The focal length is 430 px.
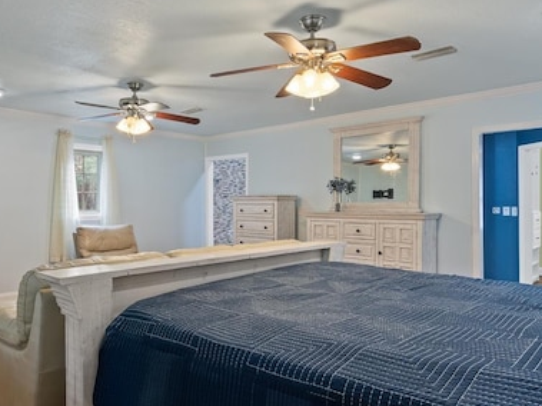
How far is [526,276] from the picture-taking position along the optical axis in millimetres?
6108

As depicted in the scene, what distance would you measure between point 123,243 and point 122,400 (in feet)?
13.2

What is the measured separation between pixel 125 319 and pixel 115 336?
8cm

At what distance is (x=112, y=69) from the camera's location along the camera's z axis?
139 inches

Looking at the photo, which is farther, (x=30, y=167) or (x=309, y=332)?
(x=30, y=167)

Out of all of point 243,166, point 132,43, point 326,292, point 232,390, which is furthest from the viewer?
point 243,166

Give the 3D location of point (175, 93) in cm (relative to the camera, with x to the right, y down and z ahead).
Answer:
(-104, -116, 445)

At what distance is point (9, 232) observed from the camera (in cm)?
497

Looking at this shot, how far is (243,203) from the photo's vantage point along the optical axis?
643 centimetres

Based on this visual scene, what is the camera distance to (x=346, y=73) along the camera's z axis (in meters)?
2.93

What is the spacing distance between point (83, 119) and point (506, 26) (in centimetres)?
466

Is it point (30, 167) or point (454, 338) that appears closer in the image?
point (454, 338)

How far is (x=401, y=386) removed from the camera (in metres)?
1.07

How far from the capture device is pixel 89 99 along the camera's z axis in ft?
14.8

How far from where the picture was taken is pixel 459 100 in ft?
16.4

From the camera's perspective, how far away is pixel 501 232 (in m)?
6.04

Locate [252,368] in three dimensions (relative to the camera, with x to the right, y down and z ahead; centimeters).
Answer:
(-6, 49, 125)

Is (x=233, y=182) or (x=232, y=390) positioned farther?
(x=233, y=182)

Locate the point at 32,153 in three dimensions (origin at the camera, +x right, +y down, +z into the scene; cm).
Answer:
(-311, -64, 519)

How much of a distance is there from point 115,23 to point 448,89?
3.45 m

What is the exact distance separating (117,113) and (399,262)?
3.53 meters

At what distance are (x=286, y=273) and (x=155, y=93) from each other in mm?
2737

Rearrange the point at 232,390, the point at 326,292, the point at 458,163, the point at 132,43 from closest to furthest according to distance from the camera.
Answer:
the point at 232,390
the point at 326,292
the point at 132,43
the point at 458,163
